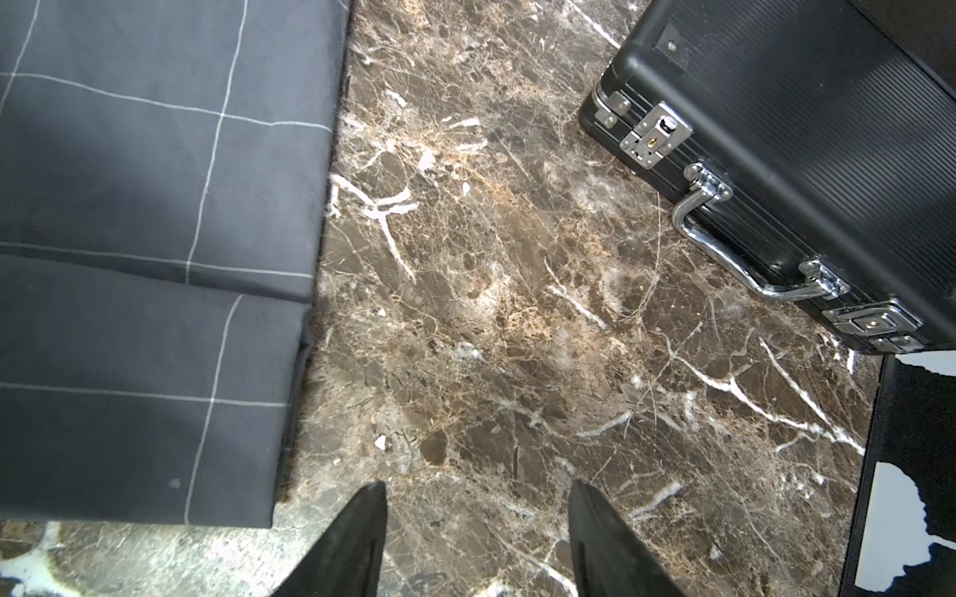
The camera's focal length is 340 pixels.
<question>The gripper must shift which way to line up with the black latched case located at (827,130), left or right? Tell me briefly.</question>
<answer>I'm going with right.</answer>
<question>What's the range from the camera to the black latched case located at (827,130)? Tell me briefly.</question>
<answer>That's 22.7 centimetres.</answer>
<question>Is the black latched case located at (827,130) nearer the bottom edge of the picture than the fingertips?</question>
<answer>No.</answer>
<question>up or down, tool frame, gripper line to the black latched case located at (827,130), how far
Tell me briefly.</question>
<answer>8.6 centimetres up in the tool frame.</answer>
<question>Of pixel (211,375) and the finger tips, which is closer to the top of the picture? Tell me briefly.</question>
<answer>Pixel (211,375) is closer to the top edge than the finger tips.</answer>
